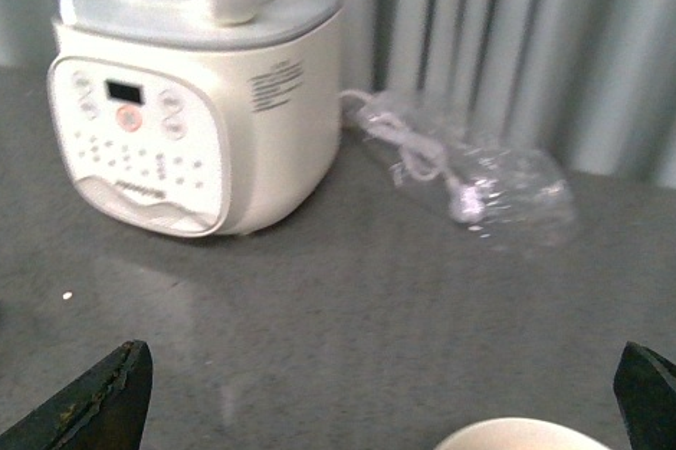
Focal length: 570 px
Question: on the wrist cam picture how far up or down is the bowl seen at (478, 449) from where the fingers aim
Answer: down by 190 mm

Question: How far is the white joyoung appliance seen at (193, 75) from where the fingertips are?
Answer: 349 mm

Question: Along the tool's pointing axis, how far past the tip is the bowl seen at (478, 449)?
Answer: 136 mm

Question: The bowl seen at (478, 449): left or right of the hand?
Answer: right

